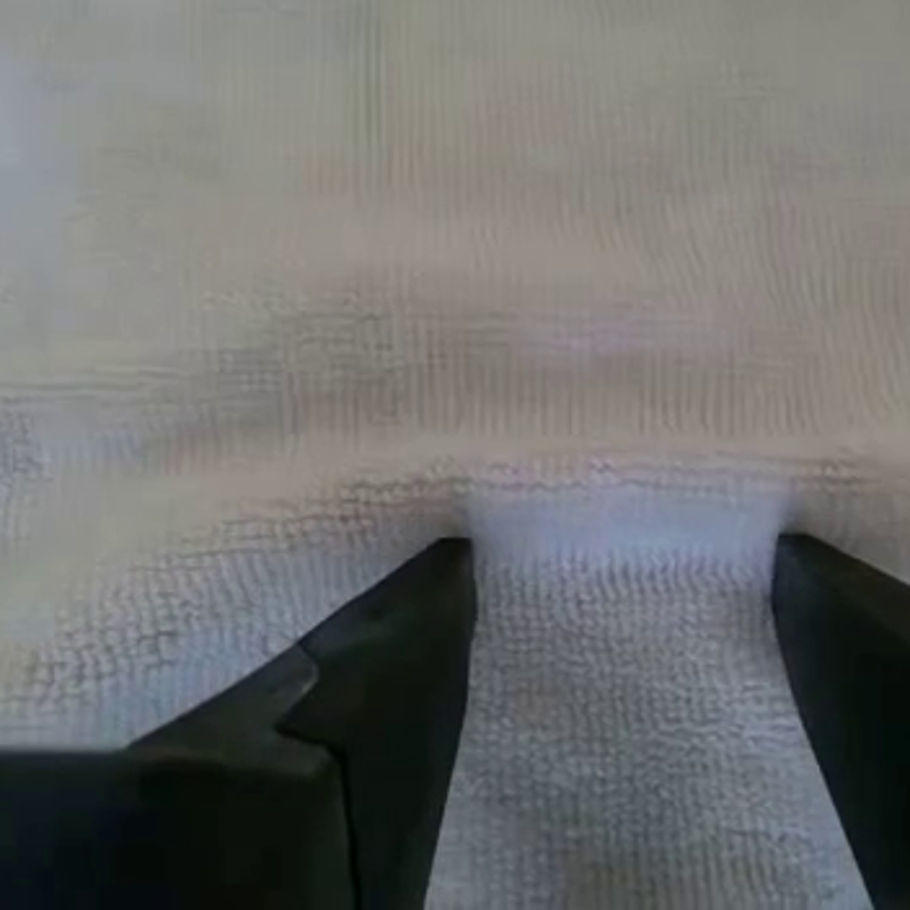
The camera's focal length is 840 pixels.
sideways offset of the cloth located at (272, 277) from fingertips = 5 cm left.
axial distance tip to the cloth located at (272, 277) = 2 cm.
